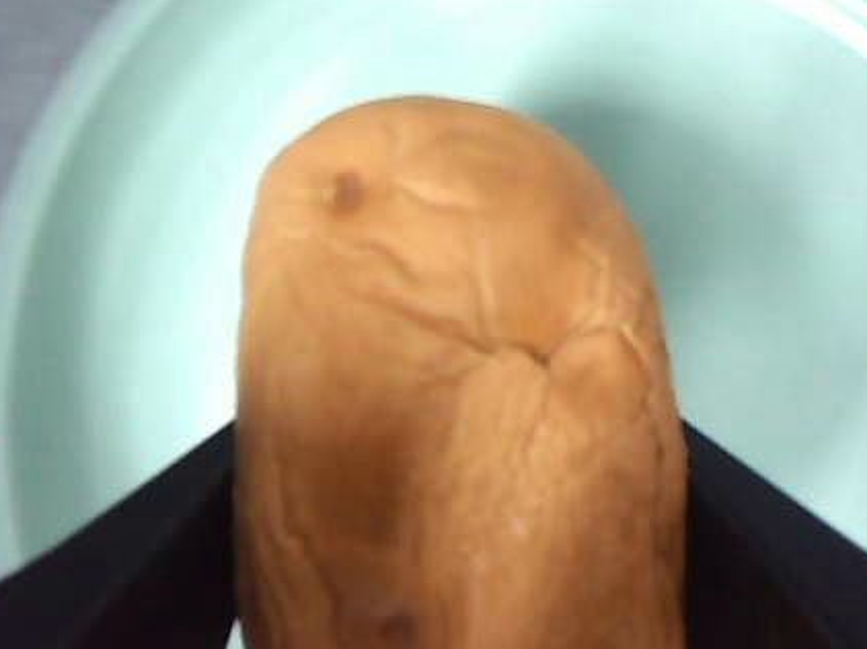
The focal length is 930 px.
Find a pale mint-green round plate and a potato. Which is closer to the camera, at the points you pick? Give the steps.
Pale mint-green round plate: at (816, 56), depth ≈ 16.5 cm
Potato: at (461, 477), depth ≈ 9.1 cm
Depths: 9.1 < 16.5
Answer: potato
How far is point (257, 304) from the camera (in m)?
0.105
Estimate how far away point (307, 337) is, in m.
0.098
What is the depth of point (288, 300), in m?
0.101
